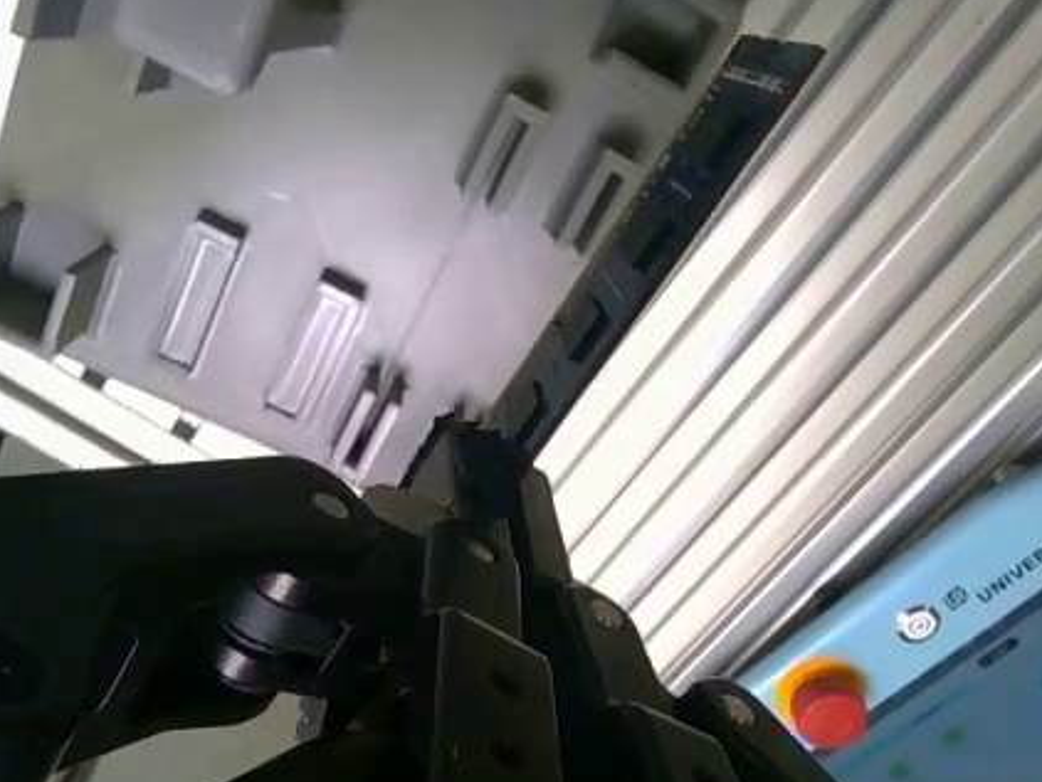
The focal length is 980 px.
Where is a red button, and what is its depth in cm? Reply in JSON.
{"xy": [830, 716], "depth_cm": 39.3}
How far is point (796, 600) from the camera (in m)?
0.43
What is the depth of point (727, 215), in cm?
35.0
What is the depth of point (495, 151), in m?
0.33
